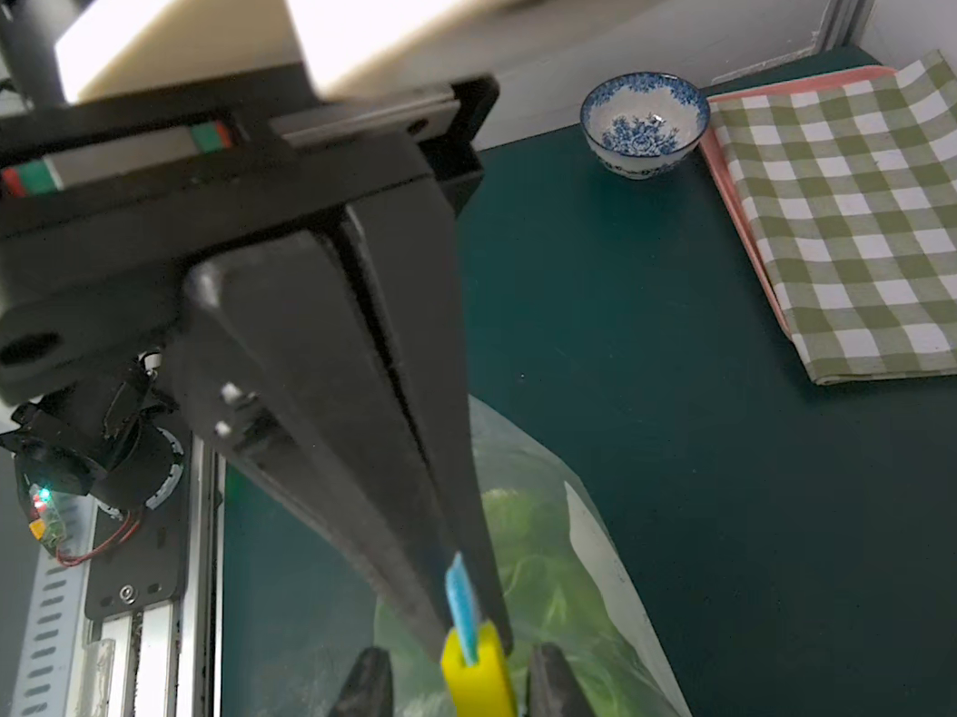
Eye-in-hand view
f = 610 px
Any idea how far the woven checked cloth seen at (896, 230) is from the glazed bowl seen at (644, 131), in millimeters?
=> 241
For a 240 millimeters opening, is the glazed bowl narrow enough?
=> yep
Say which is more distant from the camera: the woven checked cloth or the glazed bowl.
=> glazed bowl
